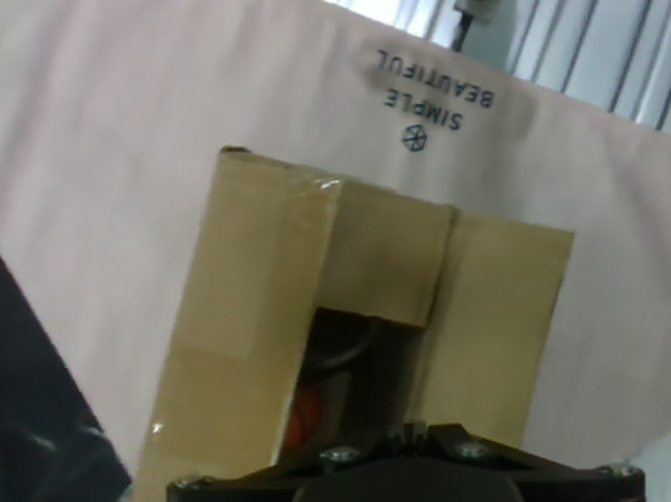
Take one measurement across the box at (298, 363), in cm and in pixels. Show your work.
Actual size ≈ 15.0 cm
Endpoints: (173, 332), (525, 421)
Apparent size = √((525 − 173)² + (421 − 332)²) = 363 px
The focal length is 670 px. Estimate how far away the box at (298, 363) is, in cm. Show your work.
Distance = focal length × actual size ÷ apparent size = 670 × 15.0 ÷ 363 = 27.7 cm
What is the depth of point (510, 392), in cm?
28.7
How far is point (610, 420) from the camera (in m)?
0.49
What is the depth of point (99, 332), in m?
0.41
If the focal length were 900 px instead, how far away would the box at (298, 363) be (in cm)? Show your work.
Distance = focal length × actual size ÷ apparent size = 900 × 15.0 ÷ 363 = 37.2 cm
